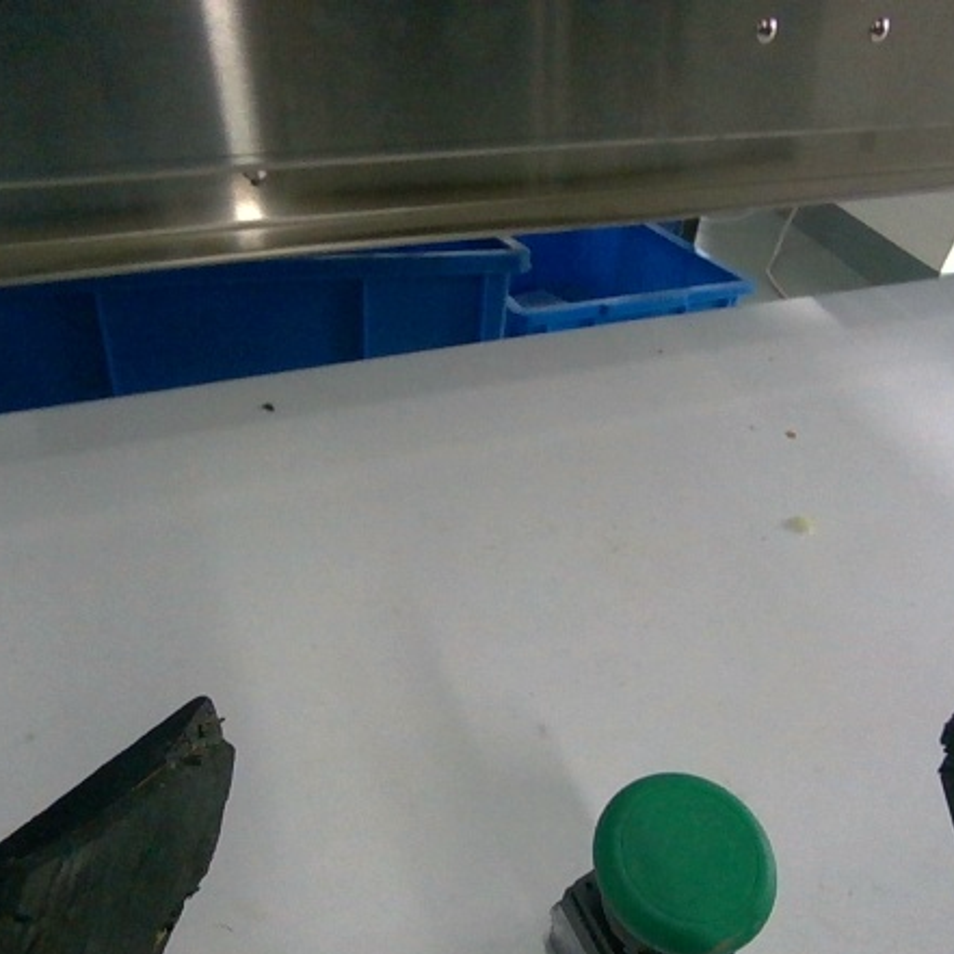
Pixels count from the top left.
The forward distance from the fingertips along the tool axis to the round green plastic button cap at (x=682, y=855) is 5 centimeters.
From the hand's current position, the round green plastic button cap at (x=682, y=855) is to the right.
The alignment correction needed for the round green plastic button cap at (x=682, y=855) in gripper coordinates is 3 centimeters right and 8 centimeters down.
